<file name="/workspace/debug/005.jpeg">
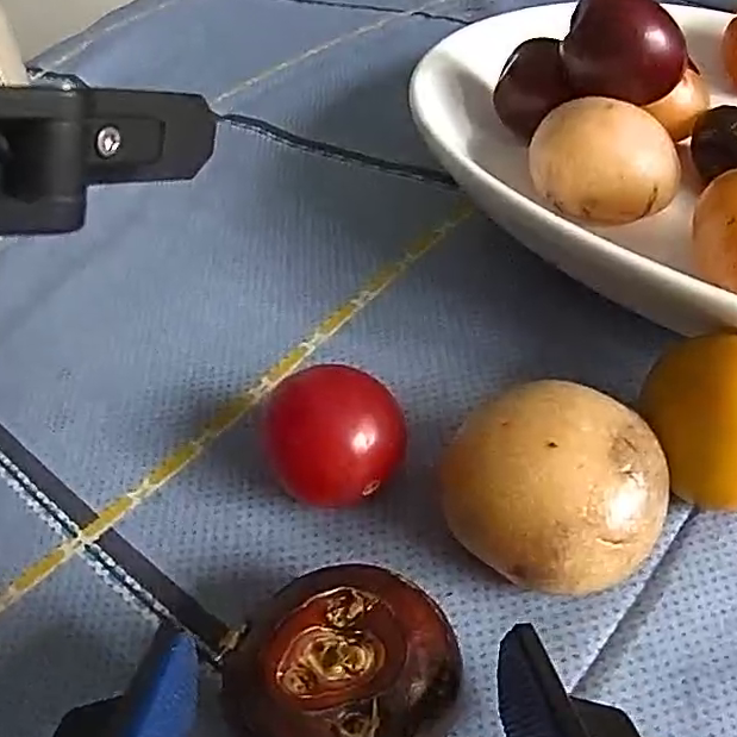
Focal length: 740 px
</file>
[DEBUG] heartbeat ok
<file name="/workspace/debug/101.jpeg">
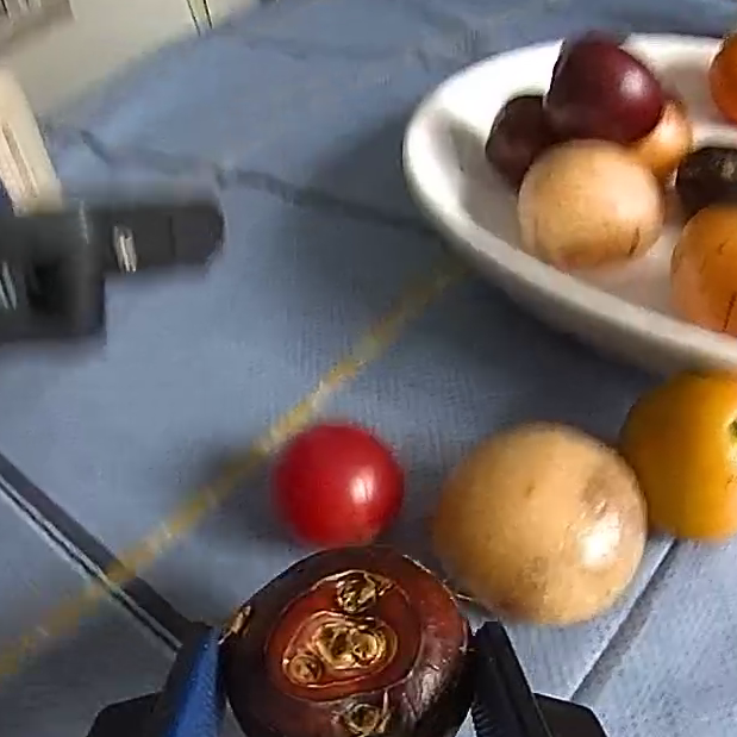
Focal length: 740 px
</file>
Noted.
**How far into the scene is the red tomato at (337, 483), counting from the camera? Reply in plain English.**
From where the picture was taken, the red tomato at (337, 483) is about 15.9cm away.

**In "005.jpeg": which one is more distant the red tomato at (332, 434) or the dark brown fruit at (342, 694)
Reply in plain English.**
Looking at the red tomato at (332, 434) and the dark brown fruit at (342, 694), the one further back is the red tomato.

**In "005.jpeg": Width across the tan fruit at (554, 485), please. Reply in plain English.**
The span of the tan fruit at (554, 485) from edge to edge is 4.4cm.

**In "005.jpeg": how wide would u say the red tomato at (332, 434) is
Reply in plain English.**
The true width of the red tomato at (332, 434) is 2.9cm.

